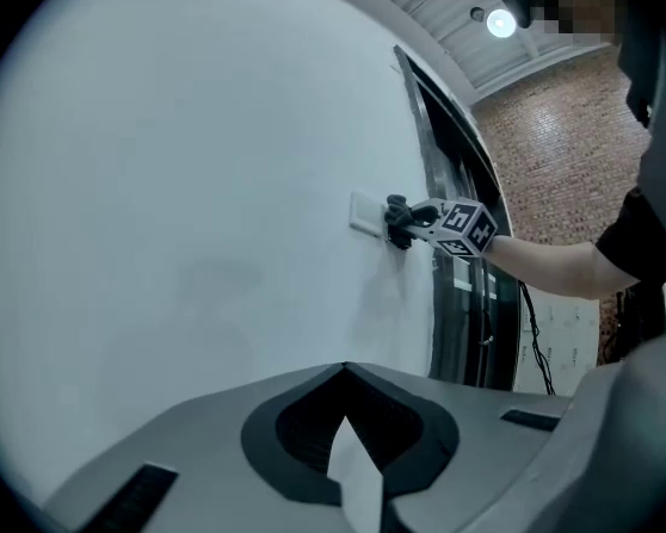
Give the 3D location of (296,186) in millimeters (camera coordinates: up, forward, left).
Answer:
(143, 305, 66)

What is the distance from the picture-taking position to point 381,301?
36.4 cm

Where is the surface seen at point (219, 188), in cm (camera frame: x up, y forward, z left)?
(11.7, 24.0, 17.5)

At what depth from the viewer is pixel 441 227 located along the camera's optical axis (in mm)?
276

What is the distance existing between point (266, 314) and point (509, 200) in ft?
11.098

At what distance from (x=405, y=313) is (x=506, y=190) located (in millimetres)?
3246

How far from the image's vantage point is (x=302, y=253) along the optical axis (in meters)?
0.295

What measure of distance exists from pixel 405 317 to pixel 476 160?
194.5cm

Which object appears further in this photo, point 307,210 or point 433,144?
point 433,144

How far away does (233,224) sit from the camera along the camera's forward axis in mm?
247

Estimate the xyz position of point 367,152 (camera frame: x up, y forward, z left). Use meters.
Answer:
(0.298, 0.414, -0.085)

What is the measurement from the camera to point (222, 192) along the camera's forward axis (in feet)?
0.795

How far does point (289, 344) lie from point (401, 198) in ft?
1.261

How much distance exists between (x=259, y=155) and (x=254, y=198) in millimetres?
86

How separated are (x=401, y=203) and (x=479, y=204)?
186mm

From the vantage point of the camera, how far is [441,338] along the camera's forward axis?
419 mm

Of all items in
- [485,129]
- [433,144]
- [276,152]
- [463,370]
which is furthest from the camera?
[485,129]

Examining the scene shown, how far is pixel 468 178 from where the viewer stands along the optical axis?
4.375 feet

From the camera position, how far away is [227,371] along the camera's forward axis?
8.44 inches

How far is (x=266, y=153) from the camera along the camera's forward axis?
0.929 feet

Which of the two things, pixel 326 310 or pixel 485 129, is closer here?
pixel 326 310

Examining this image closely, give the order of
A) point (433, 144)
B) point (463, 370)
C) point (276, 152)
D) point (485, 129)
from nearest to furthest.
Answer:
point (276, 152) → point (433, 144) → point (463, 370) → point (485, 129)
